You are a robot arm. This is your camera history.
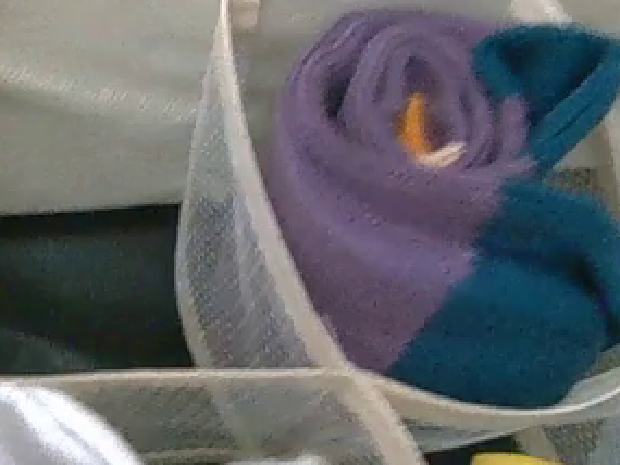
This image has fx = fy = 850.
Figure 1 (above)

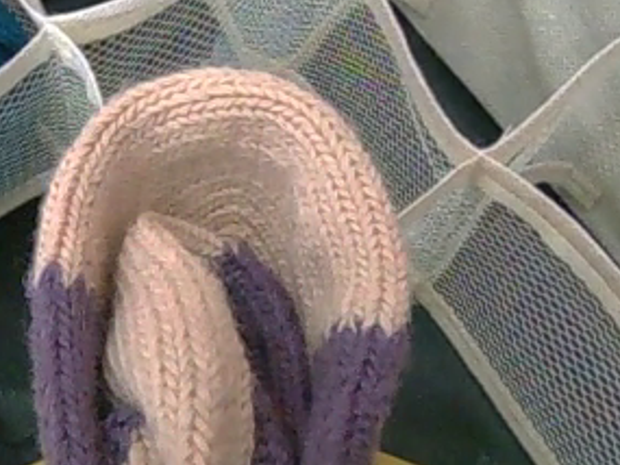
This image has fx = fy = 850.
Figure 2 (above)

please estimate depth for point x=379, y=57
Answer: 19.1 cm
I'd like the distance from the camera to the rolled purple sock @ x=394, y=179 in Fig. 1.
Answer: 13.4 cm
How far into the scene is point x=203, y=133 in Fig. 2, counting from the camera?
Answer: 8.2 cm
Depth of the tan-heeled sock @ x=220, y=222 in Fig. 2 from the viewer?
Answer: 8.9 cm
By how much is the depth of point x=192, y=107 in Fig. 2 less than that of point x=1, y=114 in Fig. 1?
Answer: 10.0 cm
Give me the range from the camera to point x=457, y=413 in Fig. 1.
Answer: 14.2 cm
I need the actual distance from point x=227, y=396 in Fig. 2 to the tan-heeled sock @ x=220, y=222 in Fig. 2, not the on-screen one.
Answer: 2.4 cm
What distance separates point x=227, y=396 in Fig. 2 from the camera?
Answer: 7.1 cm
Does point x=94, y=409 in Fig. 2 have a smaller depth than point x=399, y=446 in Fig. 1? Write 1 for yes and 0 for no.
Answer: 1
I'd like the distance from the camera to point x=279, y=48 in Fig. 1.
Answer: 17.6 cm
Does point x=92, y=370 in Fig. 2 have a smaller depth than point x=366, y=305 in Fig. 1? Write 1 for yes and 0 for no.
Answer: 1
